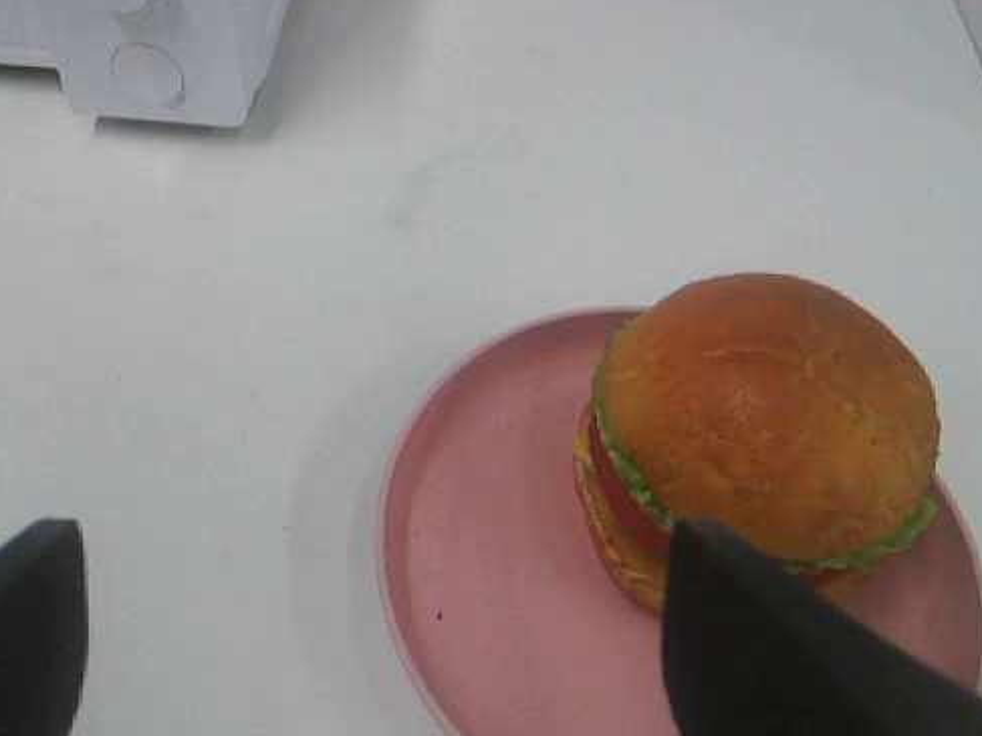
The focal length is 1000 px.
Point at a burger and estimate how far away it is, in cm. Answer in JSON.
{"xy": [761, 436], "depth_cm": 28.5}
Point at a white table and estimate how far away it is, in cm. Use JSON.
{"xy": [341, 244], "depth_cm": 48.9}
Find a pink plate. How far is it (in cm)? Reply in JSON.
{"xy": [501, 609], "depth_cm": 36.7}
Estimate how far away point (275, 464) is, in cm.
41.1
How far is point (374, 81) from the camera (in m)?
0.569
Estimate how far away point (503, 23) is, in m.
0.605
